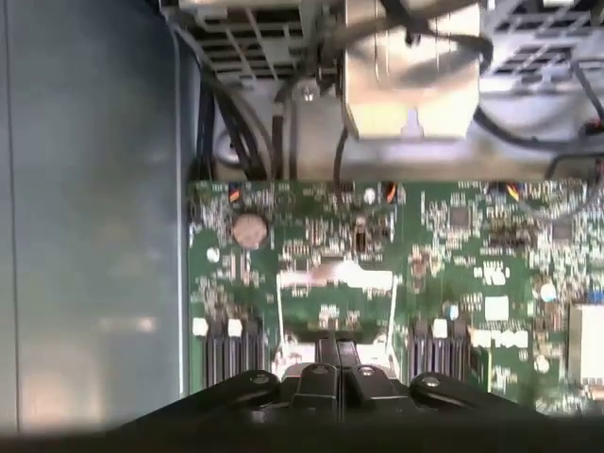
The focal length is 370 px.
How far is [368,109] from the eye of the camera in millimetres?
138

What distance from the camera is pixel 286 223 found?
224 mm

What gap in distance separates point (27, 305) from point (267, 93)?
181 mm

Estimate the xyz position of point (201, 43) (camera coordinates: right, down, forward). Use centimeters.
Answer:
(-4.9, -9.0, 17.9)

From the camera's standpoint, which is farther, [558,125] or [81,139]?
[558,125]

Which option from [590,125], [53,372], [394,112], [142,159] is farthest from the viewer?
[590,125]

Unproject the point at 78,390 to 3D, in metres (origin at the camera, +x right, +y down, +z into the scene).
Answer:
(-0.077, 0.055, 0.127)

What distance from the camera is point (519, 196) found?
8.39 inches

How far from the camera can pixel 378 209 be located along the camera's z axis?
219 millimetres

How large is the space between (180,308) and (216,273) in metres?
0.03

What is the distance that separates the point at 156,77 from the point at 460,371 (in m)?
0.23

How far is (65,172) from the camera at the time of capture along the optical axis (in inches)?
4.58

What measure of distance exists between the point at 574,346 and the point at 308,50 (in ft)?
0.72

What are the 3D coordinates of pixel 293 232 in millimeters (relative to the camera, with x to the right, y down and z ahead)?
(-5, 1, 224)

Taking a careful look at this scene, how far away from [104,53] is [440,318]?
21.2 centimetres

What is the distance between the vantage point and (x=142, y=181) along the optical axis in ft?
0.57

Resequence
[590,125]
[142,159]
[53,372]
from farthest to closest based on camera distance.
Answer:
[590,125] → [142,159] → [53,372]

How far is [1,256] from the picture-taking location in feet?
0.30

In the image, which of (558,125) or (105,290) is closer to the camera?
(105,290)

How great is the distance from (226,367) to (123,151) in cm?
13.9

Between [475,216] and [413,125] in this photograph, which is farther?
[475,216]

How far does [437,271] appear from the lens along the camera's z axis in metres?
0.22

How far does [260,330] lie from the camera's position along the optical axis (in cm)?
22.6
